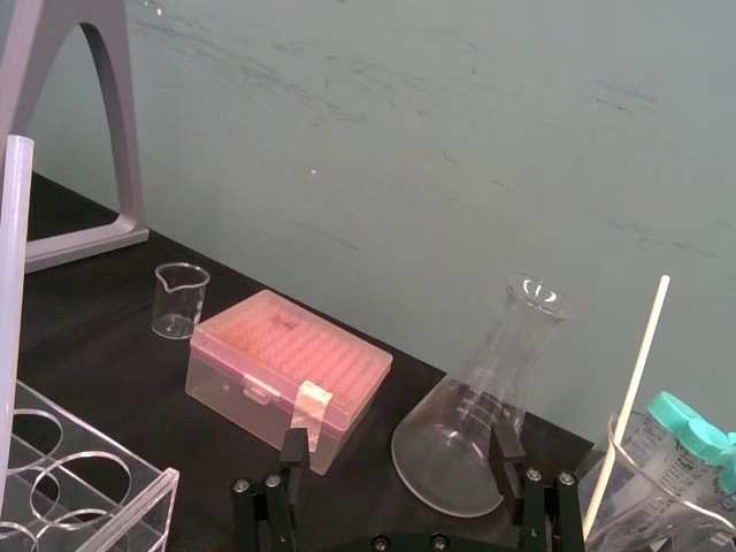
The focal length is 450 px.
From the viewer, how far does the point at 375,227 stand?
2.226 ft

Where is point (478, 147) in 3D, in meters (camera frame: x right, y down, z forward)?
(0.140, -0.179, 0.596)

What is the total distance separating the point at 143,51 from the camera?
0.70m

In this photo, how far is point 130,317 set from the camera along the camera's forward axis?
0.35 meters

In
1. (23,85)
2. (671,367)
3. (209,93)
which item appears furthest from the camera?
(209,93)

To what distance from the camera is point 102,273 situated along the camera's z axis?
38.8cm

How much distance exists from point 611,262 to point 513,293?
413 mm

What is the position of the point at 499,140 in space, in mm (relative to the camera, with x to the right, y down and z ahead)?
(165, -185, 586)

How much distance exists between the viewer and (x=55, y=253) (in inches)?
14.52

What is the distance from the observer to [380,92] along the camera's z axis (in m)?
0.61

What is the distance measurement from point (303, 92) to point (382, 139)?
0.14m

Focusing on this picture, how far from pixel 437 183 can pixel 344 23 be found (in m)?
0.25

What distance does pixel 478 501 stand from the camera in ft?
0.94

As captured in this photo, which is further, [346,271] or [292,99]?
[346,271]

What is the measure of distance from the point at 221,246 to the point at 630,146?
62.7 centimetres

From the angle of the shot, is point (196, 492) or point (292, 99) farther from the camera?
point (292, 99)

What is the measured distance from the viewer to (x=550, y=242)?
0.61 meters

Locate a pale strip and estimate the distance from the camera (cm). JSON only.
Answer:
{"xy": [13, 288], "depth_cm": 14.3}
